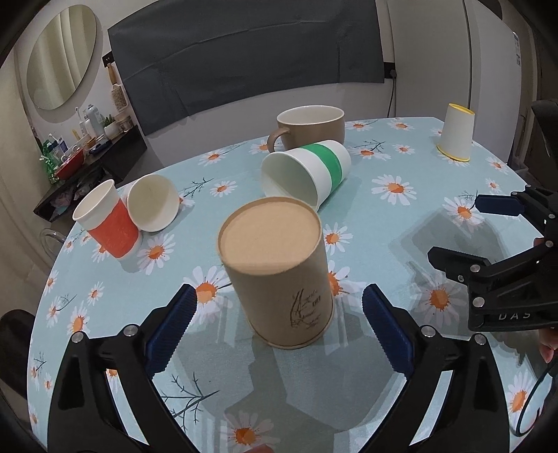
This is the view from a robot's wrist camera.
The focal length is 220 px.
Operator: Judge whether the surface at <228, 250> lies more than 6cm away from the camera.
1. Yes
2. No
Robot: 1. Yes
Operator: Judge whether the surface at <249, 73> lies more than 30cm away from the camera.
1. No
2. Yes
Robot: 2. Yes
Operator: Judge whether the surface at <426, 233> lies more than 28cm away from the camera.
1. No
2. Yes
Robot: 1. No
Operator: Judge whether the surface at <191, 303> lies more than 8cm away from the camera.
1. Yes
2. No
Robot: 1. Yes
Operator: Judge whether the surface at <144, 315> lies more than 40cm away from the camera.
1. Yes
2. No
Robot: 2. No
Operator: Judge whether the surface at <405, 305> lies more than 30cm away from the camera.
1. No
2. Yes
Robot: 1. No
